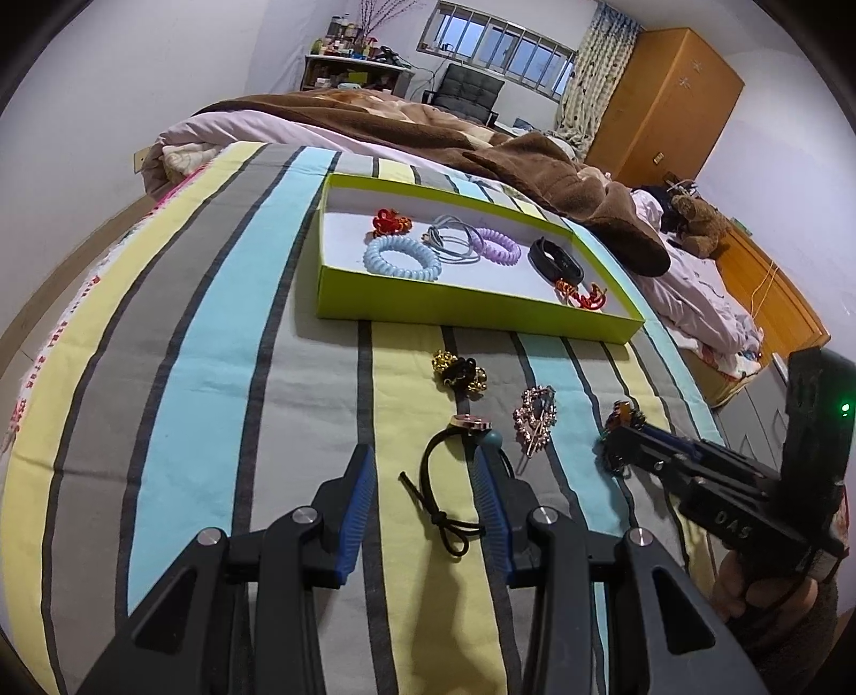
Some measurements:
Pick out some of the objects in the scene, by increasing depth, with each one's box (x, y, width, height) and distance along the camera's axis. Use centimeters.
black hair tie: [399, 427, 86, 131]; 12.8 cm
black wristband: [399, 415, 115, 143]; 15.3 cm
beaded hair clip: [513, 385, 44, 74]; 17.8 cm
green box: [316, 173, 328, 171]; 18.6 cm
light blue coil bracelet: [363, 235, 78, 47]; 21.3 cm
red hair tie: [372, 208, 40, 30]; 23.5 cm
red hair tie: [555, 279, 51, 32]; 27.3 cm
purple coil hair tie: [472, 228, 50, 38]; 27.8 cm
black wristband: [528, 237, 56, 50]; 32.8 cm
brown blanket: [200, 90, 470, 186]; 67.6 cm

